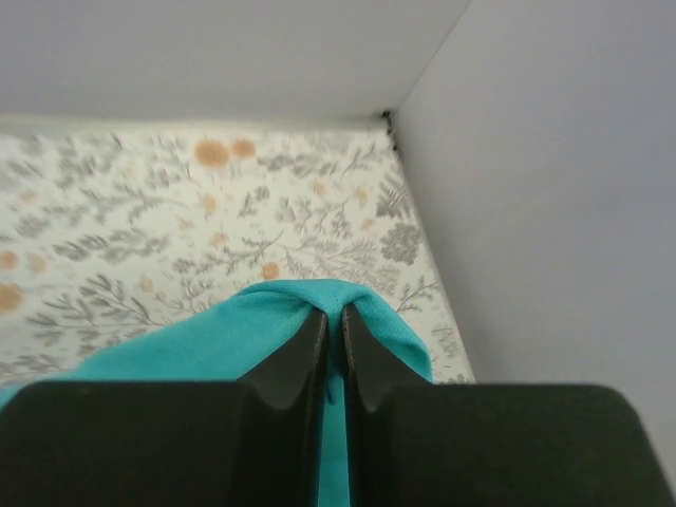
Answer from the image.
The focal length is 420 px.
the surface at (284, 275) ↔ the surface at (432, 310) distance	7 inches.
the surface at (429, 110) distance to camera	22 inches.
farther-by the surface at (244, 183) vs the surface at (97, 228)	3 inches.
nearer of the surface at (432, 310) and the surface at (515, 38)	The surface at (515, 38).
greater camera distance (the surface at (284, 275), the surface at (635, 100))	The surface at (284, 275).
